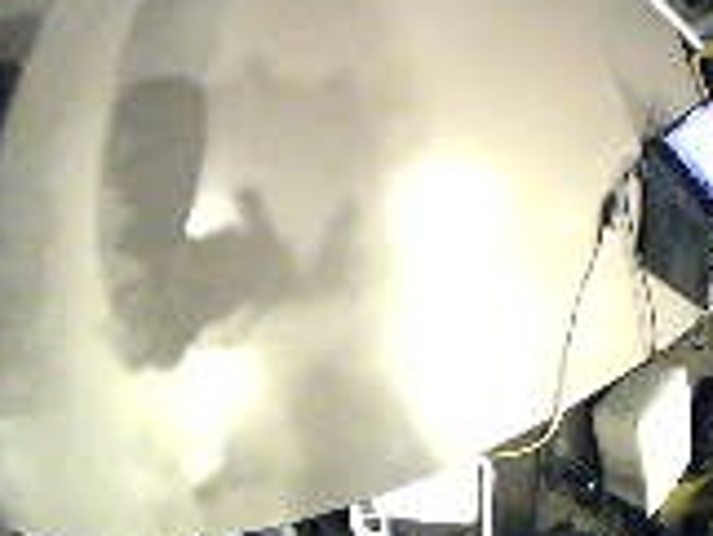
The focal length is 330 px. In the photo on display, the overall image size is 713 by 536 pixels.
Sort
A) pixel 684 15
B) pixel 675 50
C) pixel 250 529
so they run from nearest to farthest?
1. pixel 250 529
2. pixel 675 50
3. pixel 684 15

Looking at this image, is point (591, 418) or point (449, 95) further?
point (591, 418)

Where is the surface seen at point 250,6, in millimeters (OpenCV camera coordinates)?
(-122, -247, 274)

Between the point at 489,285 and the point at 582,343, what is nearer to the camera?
the point at 489,285

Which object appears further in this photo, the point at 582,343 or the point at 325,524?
the point at 325,524

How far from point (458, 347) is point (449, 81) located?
0.288m

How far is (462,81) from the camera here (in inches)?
13.15

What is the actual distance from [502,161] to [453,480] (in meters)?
0.881

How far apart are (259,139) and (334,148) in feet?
0.215

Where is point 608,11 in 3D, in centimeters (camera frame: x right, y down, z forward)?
(49.3, -57.3, 45.0)

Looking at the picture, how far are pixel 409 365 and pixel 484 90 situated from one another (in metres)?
0.320

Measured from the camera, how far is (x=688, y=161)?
1.367 feet

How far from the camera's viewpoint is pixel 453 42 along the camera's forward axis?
334 mm

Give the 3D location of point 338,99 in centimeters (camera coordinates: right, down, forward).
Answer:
(-2.3, -15.5, 29.6)

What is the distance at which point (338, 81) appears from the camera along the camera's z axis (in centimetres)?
29.6

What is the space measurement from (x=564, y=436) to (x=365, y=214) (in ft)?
4.658

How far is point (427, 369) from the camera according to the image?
30.0 cm

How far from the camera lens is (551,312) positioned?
1.139ft

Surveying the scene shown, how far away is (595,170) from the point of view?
1.279 ft

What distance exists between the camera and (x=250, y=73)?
274 millimetres

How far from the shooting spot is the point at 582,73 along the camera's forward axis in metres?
0.400

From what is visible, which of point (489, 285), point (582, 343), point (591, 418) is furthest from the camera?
point (591, 418)

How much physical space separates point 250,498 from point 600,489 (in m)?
1.320
